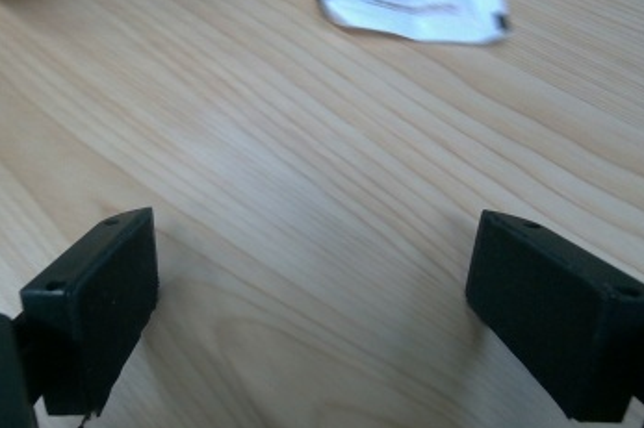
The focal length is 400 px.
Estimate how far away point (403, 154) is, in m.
0.12
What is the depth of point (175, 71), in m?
0.14
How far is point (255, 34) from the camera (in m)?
0.15
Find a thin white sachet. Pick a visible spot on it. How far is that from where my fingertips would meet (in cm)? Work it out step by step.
Where the fingertips would meet: at (303, 245), depth: about 11.2 cm
Thin white sachet: at (459, 17), depth: about 15.0 cm
Ahead = object depth - fingertip depth = 15.0 - 11.2 = 3.8 cm
Right of the fingertips: about 6.2 cm
Down from the fingertips: about -8.3 cm
Straight-line distance = sqrt(ahead^2 + right^2 + down^2) = sqrt(3.8^2 + 6.2^2 + (-8.3)^2) = 11.0 cm
